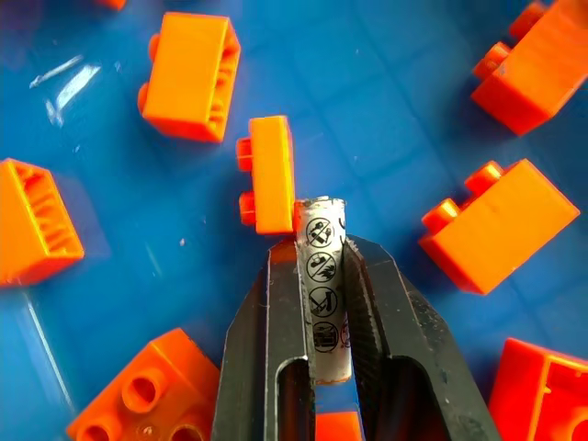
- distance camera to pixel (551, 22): 9.8 centimeters
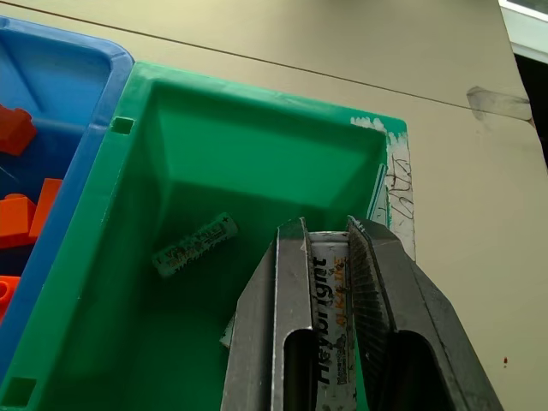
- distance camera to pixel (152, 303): 17.2 centimeters
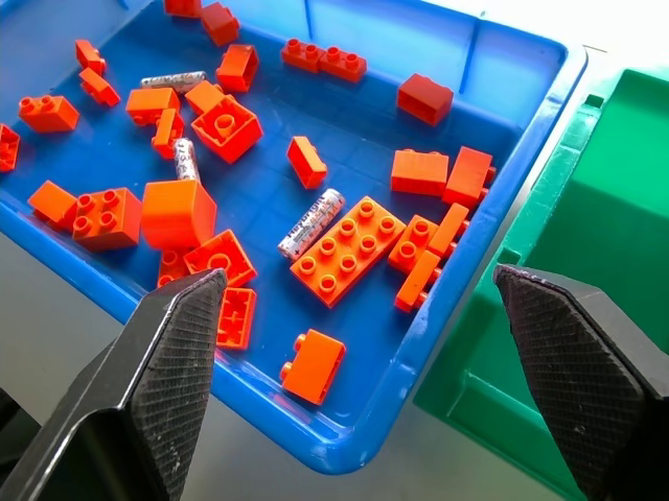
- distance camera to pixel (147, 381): 6.1 centimeters
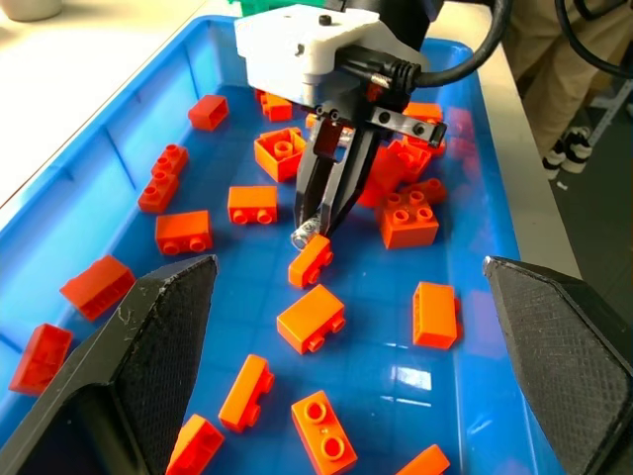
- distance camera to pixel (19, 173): 25.5 centimeters
